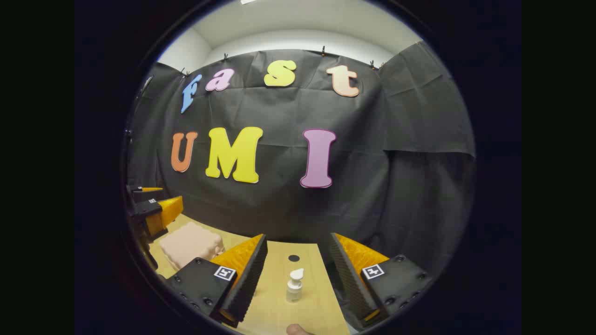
pixel (412,233) depth estimate = 592 mm
Euclidean distance pixel (213,131) to pixel (359,89) = 877 mm
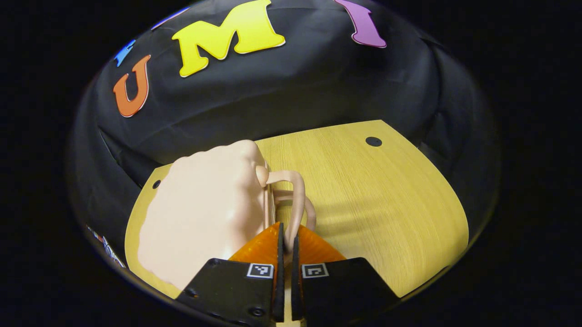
the wooden table at (386,205) depth estimate = 242 mm
Euclidean distance the wooden table at (386,205) to pixel (294,217) = 232 mm
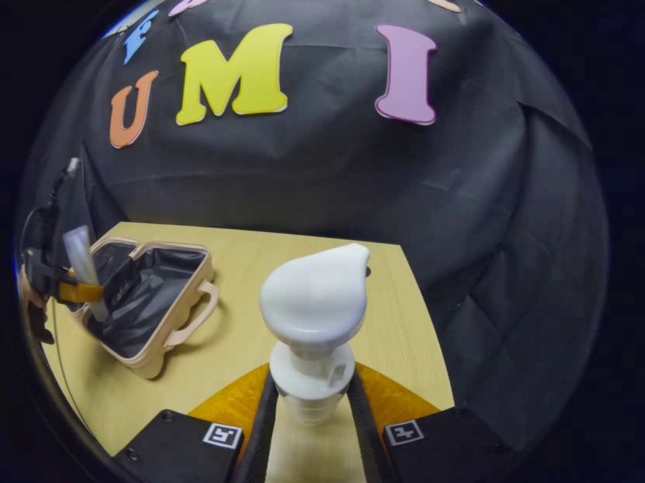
the pump bottle at (313,319) depth estimate = 78 mm
Euclidean distance pixel (506,256) to the pump bottle at (313,319) = 914 mm
